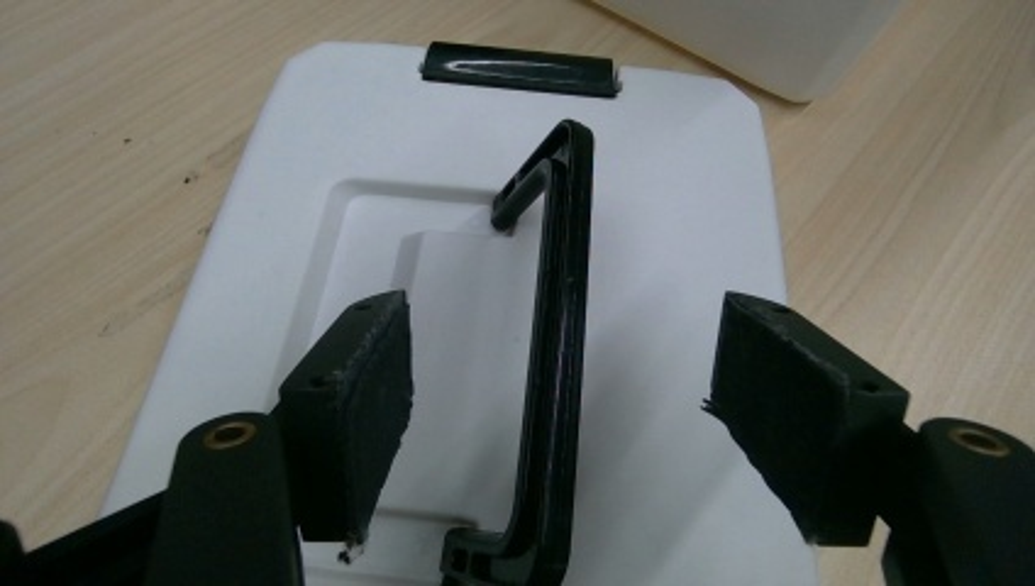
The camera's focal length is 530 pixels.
Q1. What is the true length of the black latch, not its size in pixels? Round it.
A1. 0.07 m

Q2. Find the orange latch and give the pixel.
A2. I can't answer that: there isn't an orange latch in the photo.

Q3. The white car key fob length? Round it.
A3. I can't spot any white car key fob.

